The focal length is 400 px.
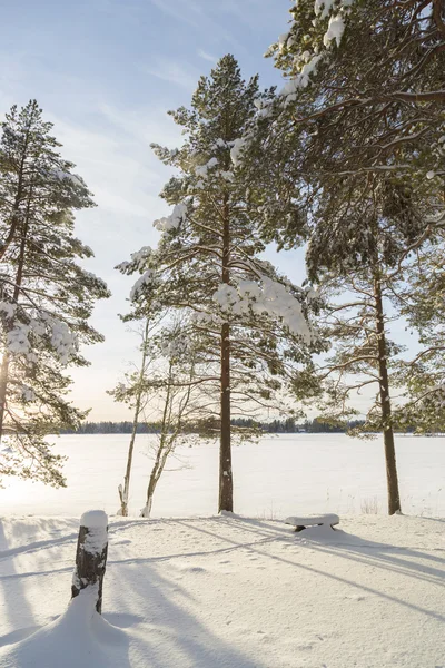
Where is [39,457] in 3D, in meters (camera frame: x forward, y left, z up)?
(11.24, 5.09, -3.42)

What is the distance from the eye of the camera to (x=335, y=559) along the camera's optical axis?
6070mm

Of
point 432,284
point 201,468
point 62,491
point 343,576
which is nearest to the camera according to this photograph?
point 343,576

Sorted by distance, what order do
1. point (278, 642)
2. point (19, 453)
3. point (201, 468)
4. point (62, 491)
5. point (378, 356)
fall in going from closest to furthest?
1. point (278, 642)
2. point (19, 453)
3. point (378, 356)
4. point (62, 491)
5. point (201, 468)

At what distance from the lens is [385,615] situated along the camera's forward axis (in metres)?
3.85

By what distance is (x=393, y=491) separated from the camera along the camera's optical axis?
12.6 metres

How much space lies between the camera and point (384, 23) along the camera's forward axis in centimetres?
532

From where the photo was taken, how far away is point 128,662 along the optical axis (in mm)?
3004

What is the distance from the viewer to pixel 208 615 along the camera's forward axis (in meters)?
3.89

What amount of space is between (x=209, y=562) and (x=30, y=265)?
981 cm

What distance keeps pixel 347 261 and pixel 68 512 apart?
16.7m

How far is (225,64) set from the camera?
1117cm

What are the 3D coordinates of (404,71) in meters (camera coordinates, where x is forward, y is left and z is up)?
(6.20, -2.79, 4.01)

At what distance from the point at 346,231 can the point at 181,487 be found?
2350cm

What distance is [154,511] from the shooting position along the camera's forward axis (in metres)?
18.5

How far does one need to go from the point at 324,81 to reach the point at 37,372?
32.2 feet

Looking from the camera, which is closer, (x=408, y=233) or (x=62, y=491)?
(x=408, y=233)

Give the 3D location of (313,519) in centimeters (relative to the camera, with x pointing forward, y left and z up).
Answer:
(808, -181, -370)

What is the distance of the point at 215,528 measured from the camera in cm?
866

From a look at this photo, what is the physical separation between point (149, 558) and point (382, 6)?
8.36m

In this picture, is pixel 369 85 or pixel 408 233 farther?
pixel 408 233

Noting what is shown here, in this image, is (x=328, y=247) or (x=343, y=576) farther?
(x=328, y=247)

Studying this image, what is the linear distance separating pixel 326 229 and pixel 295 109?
7.44ft
